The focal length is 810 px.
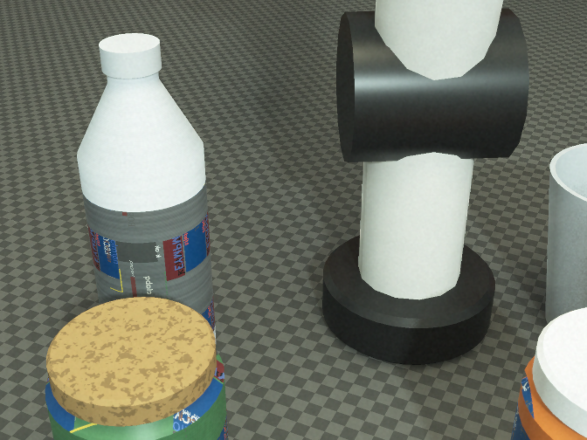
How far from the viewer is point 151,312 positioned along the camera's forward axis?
1.249 ft

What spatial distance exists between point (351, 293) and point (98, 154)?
175 millimetres

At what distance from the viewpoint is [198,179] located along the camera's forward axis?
1.419ft

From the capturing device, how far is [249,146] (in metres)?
0.748

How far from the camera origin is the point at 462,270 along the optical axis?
515 millimetres

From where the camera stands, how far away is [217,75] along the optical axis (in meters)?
0.902

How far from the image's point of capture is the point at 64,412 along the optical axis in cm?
34.7

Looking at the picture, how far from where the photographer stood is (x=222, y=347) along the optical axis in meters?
0.504

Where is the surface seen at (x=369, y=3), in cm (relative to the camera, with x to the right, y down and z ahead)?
(10.5, -30.1, 113.7)

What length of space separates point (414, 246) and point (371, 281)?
0.137ft

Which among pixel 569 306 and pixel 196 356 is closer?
pixel 196 356

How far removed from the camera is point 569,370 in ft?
0.955

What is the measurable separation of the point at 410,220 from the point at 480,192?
23.1cm

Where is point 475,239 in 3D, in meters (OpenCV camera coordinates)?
(0.136, 0.015, 0.611)

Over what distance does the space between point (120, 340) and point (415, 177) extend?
0.602 feet

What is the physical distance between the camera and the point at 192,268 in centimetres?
45.0

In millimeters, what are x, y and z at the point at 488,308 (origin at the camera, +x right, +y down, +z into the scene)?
(118, 54, 495)

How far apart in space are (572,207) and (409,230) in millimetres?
91

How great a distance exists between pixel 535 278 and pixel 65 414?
34.8 centimetres
